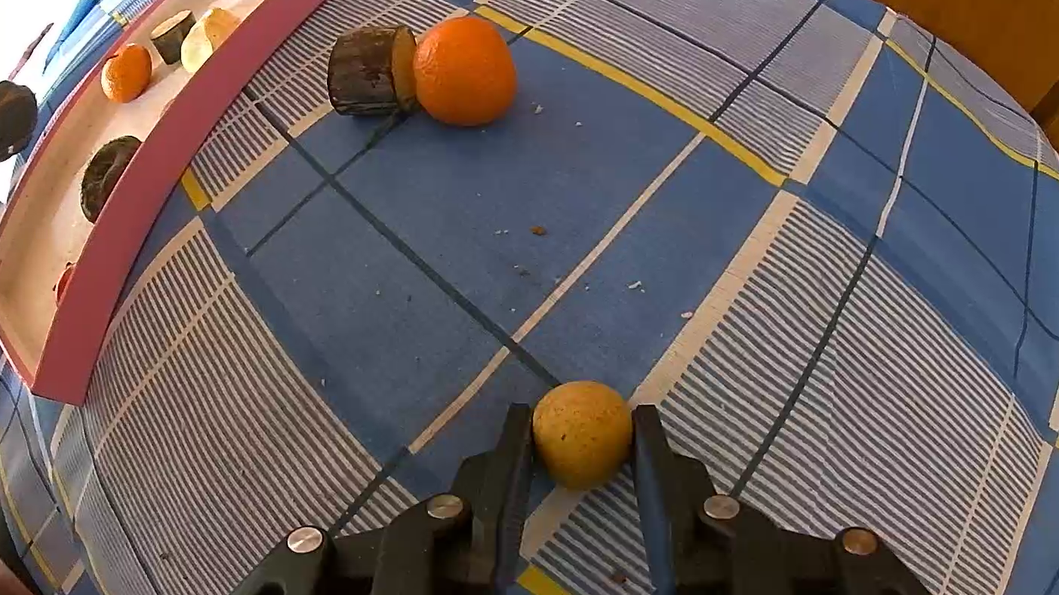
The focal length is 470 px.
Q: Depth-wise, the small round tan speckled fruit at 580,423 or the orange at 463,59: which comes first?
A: small round tan speckled fruit
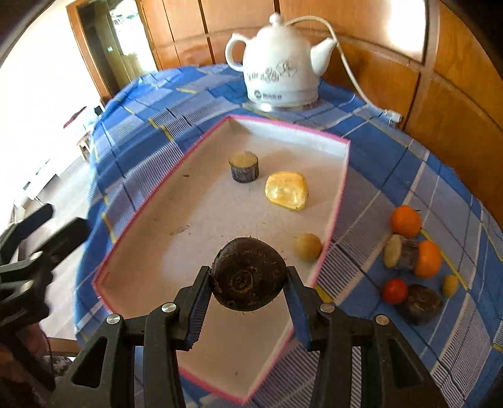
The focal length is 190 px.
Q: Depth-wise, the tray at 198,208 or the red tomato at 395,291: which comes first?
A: red tomato
